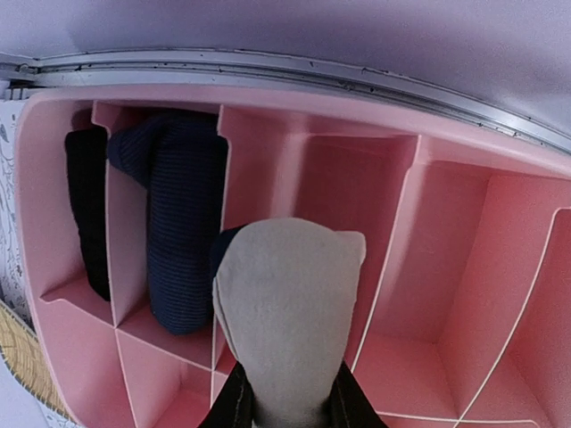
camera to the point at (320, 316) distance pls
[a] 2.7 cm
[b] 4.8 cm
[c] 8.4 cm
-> c
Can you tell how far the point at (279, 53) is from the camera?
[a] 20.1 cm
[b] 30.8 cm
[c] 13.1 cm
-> a
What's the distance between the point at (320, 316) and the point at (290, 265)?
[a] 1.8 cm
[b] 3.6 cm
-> a
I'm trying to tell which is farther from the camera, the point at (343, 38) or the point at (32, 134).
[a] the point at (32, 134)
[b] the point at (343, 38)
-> b
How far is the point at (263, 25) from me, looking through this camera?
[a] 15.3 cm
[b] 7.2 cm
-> a
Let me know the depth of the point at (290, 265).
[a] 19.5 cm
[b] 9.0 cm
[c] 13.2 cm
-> b
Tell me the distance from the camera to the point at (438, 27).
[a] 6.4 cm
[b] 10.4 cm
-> b
